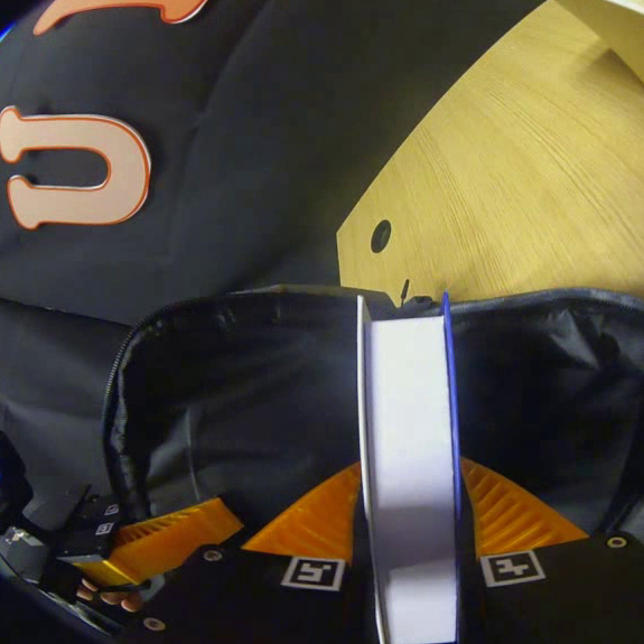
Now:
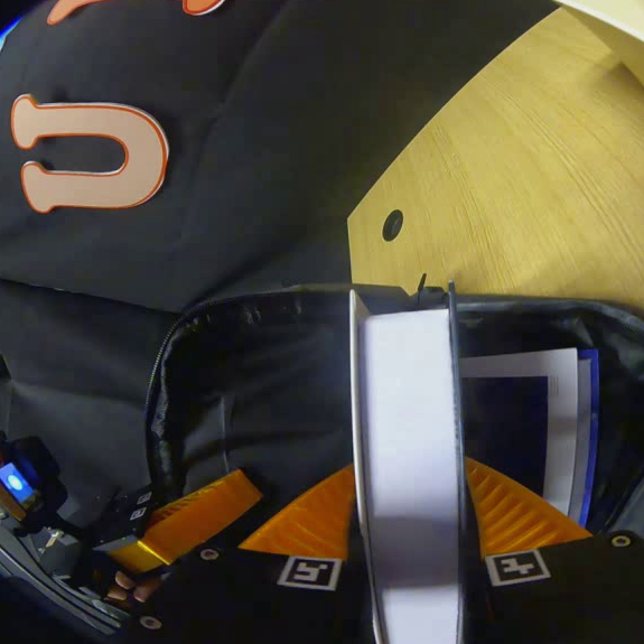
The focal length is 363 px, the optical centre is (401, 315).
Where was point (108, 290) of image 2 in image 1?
[97, 308]
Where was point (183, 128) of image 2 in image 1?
[164, 139]
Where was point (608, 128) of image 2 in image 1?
[600, 118]
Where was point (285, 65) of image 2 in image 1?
[264, 72]
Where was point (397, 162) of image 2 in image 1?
[383, 171]
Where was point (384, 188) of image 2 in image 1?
[372, 198]
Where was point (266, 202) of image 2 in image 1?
[251, 215]
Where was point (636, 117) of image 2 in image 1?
[628, 105]
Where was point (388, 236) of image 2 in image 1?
[376, 248]
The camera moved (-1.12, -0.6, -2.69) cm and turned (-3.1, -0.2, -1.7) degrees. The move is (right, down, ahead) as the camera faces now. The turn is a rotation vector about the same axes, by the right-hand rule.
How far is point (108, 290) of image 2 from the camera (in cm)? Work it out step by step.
In image 1: (97, 308)
Lens distortion: too large to triangulate
Depth ~ 67.3 cm
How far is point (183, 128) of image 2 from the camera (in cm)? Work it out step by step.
In image 1: (164, 139)
Lens distortion: too large to triangulate
Depth ~ 38.5 cm
